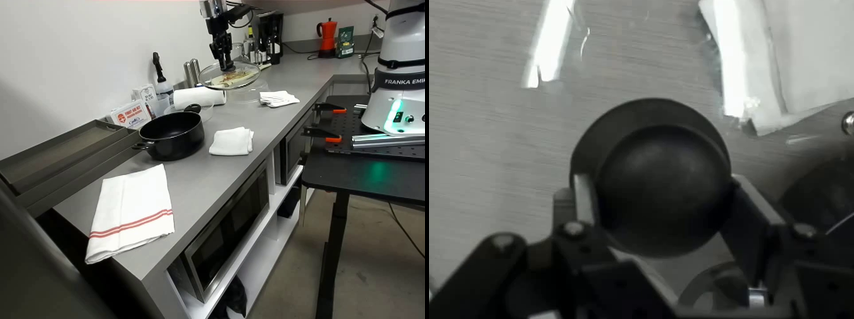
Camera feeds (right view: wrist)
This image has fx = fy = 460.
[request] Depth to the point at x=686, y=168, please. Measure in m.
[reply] I'd say 0.152 m.
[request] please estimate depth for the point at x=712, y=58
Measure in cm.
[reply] Around 40.3 cm.
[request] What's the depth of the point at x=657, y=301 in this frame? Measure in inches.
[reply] 3.7 in or so.
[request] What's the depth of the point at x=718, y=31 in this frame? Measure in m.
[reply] Maybe 0.374 m.
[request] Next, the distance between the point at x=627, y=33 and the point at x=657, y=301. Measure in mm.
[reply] It's about 331 mm.
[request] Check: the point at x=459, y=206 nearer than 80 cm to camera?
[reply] yep
